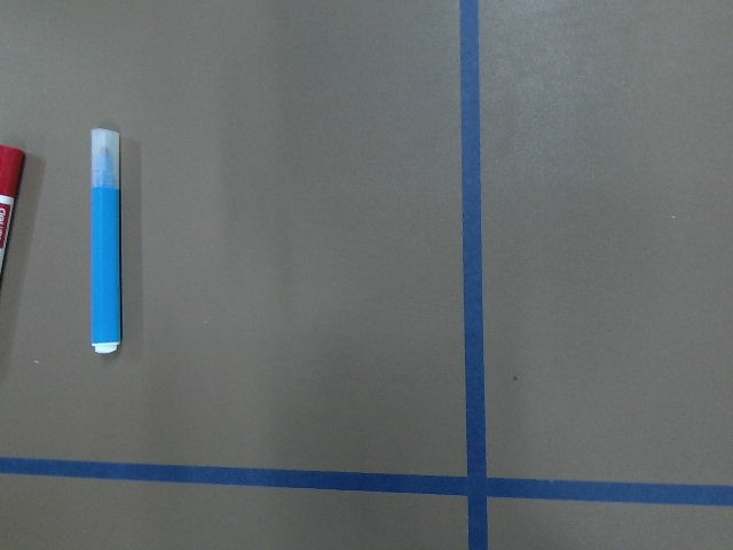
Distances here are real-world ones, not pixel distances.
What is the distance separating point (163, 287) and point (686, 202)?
0.964 ft

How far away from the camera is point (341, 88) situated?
0.30m

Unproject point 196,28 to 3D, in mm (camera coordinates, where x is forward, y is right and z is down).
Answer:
(323, -104, -150)

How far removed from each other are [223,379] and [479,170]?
188 mm

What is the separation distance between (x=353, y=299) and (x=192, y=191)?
118mm

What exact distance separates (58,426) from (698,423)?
1.188 ft

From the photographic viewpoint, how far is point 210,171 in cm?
31.7

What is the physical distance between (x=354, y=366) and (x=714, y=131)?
0.22 m

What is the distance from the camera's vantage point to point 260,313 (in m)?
0.31

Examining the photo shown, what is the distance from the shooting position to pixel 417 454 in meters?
0.29

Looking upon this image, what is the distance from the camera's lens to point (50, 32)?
341mm

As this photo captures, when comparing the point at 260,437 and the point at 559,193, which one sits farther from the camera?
the point at 260,437

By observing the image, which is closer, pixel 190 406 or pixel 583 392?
pixel 583 392

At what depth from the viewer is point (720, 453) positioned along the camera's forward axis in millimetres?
261

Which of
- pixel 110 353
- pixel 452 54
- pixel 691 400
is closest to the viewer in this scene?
pixel 691 400

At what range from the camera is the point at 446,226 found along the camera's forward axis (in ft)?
0.95

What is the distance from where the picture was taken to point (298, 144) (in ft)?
1.01

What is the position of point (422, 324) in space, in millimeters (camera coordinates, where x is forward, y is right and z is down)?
(290, 30, 28)

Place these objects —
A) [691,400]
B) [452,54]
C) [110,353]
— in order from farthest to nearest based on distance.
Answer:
[110,353] → [452,54] → [691,400]

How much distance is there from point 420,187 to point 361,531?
0.631 ft

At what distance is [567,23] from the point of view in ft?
0.93

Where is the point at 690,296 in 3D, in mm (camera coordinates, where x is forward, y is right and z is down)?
(267, 164, 12)
